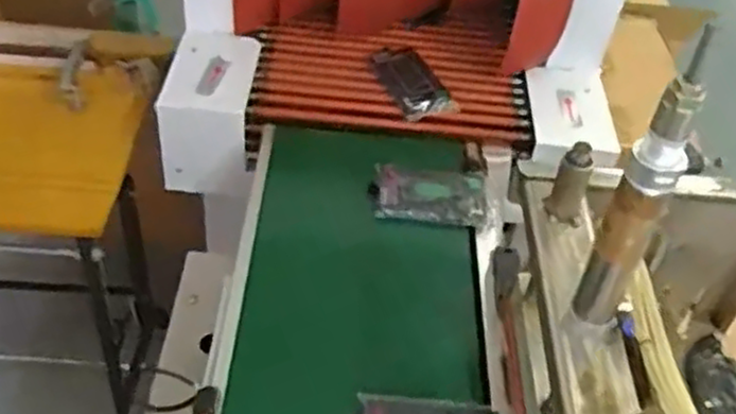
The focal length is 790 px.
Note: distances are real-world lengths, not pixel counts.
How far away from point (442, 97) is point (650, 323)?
0.621 meters

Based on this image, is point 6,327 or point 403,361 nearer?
point 403,361

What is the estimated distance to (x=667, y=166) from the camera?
0.497 m

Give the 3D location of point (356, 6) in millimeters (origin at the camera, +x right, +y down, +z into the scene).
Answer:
(-16, -295, 1159)

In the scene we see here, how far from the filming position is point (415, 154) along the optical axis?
1113mm

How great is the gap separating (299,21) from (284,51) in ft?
0.161

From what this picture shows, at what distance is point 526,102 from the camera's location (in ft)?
3.809

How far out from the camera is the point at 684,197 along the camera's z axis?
0.739 m

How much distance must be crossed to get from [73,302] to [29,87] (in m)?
0.627

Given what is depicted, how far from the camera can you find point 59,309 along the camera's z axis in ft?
5.516

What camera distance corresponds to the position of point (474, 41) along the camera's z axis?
116.3 cm

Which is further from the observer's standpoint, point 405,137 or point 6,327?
point 6,327

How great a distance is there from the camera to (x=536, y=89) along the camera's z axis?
1.180 meters

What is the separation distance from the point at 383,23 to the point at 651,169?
738mm

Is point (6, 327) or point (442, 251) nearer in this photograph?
point (442, 251)

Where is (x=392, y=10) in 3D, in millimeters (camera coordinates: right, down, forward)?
(37, -292, 1164)

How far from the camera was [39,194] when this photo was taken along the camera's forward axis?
1.025 meters

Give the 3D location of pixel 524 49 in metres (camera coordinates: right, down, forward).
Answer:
(0.229, -0.231, 1.152)

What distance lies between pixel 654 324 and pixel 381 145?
620 millimetres

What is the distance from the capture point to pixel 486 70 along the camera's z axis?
117.4 centimetres

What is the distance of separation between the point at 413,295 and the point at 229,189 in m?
0.318
